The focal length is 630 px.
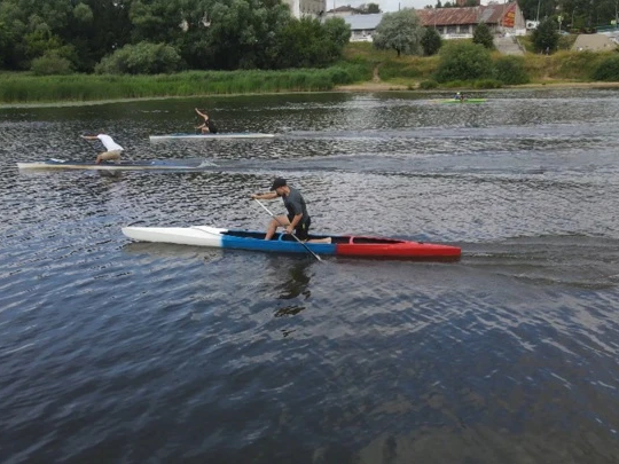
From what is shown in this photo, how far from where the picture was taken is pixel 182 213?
2165cm

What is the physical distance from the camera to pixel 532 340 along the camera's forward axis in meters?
12.1

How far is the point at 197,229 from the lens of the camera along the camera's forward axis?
58.5ft

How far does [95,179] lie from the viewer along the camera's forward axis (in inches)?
1101

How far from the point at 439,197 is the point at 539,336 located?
11.6 meters

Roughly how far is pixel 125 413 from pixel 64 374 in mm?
1849

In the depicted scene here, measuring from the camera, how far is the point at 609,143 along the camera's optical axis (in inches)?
1368

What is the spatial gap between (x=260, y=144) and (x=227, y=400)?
1132 inches

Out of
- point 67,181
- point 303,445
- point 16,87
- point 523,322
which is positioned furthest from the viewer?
point 16,87

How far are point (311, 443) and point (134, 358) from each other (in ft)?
13.6

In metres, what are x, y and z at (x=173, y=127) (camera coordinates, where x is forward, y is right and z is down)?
(46.35, -10.13, -7.78)

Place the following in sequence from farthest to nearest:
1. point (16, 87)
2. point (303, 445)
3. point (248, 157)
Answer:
point (16, 87), point (248, 157), point (303, 445)

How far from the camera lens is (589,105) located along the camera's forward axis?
57.8 metres

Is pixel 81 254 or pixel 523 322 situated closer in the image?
pixel 523 322

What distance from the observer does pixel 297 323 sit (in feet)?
42.5

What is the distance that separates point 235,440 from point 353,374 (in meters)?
2.64

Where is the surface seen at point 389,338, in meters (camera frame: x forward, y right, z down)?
(12.21, 1.53, 2.06)

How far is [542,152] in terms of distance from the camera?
32637mm

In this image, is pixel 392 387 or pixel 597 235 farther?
pixel 597 235

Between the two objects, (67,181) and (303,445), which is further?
(67,181)

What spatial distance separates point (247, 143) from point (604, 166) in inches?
771

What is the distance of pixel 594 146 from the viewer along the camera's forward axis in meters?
34.2

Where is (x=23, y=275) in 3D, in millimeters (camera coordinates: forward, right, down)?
(15516, -7226, 1101)
